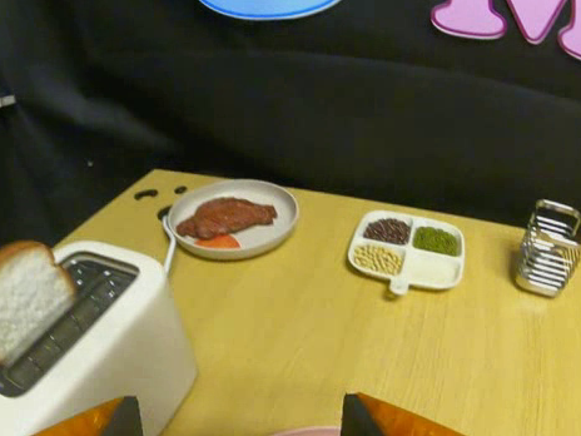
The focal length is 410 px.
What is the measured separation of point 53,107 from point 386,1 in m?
0.696

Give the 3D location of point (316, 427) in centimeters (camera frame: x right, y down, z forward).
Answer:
(2.6, 19.8, 29.9)

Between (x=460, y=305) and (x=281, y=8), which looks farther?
(x=281, y=8)

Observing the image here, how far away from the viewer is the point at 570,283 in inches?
19.31

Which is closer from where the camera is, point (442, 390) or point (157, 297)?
point (157, 297)

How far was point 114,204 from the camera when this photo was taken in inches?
27.63

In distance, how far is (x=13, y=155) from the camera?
2.507ft

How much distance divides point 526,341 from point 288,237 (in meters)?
0.369

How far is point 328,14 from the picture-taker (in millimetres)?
570

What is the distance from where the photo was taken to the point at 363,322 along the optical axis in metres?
0.447

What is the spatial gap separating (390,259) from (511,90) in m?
0.371

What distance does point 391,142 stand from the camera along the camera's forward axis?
666 millimetres

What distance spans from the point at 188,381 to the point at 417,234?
392mm

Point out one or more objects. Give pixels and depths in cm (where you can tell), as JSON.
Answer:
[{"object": "bench", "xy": [559, 380], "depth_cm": 35.0}, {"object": "wire rack", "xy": [547, 251]}]

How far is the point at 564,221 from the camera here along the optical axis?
479 millimetres

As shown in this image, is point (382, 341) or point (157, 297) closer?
point (157, 297)

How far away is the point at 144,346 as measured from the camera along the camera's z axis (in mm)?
259

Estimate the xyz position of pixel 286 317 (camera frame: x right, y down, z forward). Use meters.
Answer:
(-0.004, 0.130, 0.456)
